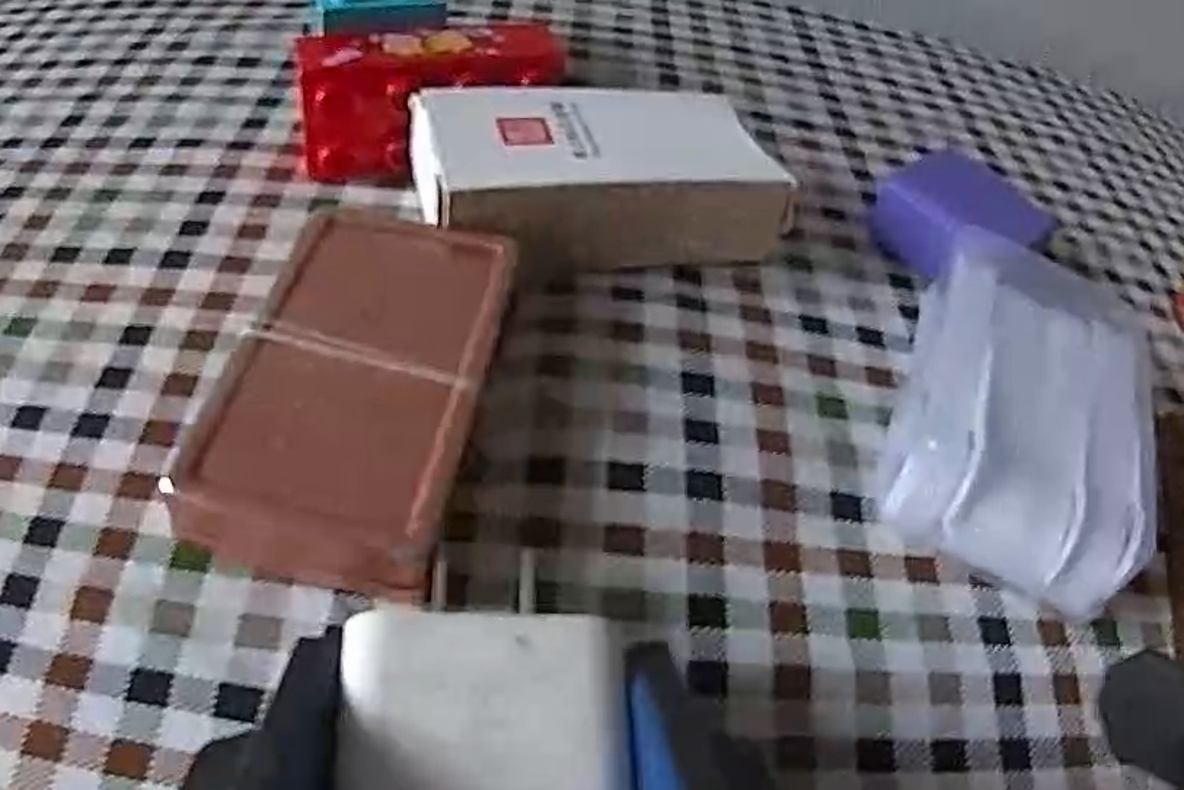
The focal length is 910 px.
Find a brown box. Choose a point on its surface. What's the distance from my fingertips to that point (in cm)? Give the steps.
Where the fingertips would meet: at (485, 660), depth ~ 13.1 cm
Brown box: at (324, 451), depth ~ 17.3 cm
Ahead = object depth - fingertip depth = 17.3 - 13.1 = 4.2 cm
Right of the fingertips ~ -3.1 cm
Down from the fingertips ~ -2.9 cm
Distance = sqrt(ahead**2 + right**2 + down**2) = sqrt(4.2**2 + (-3.1)**2 + (-2.9)**2) = 6.0 cm
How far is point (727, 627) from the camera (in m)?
0.181
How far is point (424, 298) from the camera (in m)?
0.201
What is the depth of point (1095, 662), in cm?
17.4
